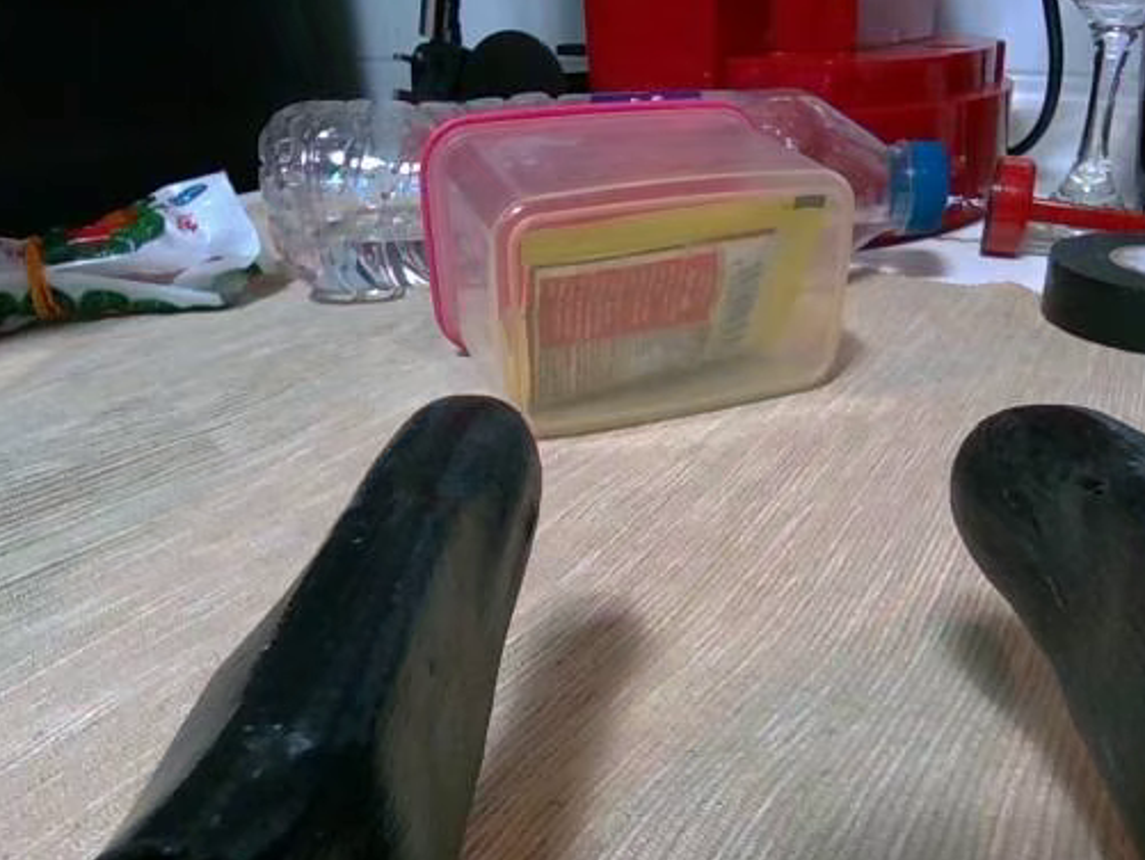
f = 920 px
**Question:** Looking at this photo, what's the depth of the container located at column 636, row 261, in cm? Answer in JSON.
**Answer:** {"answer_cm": 20.1}

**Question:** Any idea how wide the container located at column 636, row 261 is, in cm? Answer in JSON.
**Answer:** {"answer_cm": 11.2}

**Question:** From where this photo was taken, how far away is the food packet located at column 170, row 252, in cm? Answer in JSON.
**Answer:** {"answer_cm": 29.4}

